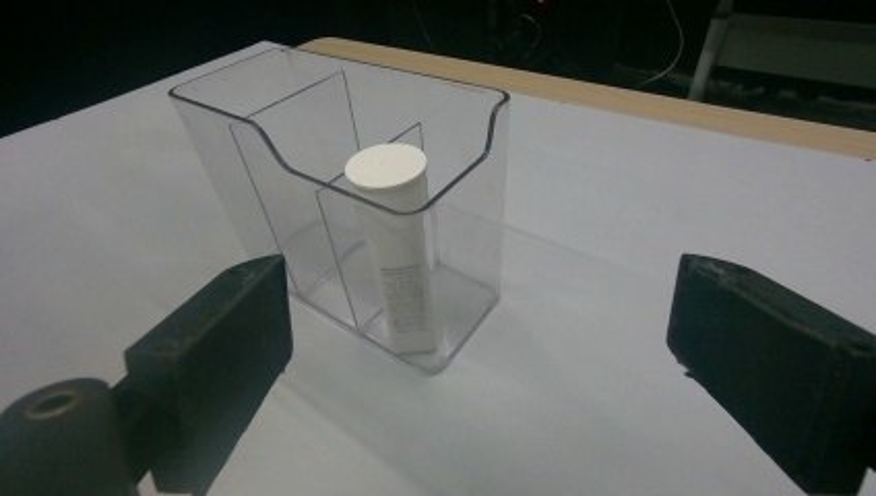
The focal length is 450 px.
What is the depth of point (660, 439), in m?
0.162
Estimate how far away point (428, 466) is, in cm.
16.1
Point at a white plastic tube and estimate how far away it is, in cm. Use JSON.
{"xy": [385, 170], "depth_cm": 15.1}
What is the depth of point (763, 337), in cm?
6.8
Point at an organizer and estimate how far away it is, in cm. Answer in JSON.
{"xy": [290, 108], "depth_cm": 18.1}
